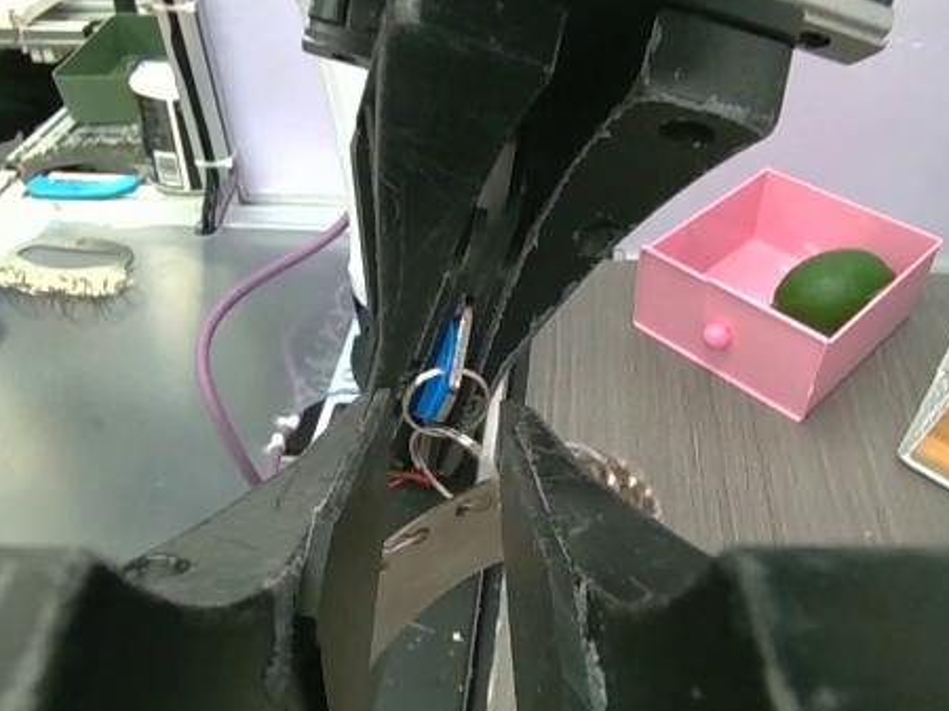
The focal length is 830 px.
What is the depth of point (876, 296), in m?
0.557
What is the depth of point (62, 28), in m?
1.169
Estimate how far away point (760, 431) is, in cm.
56.4
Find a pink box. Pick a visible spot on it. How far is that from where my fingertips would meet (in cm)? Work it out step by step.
Where the fingertips would meet: at (440, 419), depth ≈ 14.9 cm
Pink box: at (732, 319), depth ≈ 57.0 cm
Ahead = object depth − fingertip depth = 57.0 − 14.9 = 42.1 cm
Right of the fingertips ≈ 19.4 cm
Down from the fingertips ≈ -1.8 cm
Distance = √(ahead² + right² + down²) = √(42.1² + 19.4² + (-1.8)²) = 46.4 cm
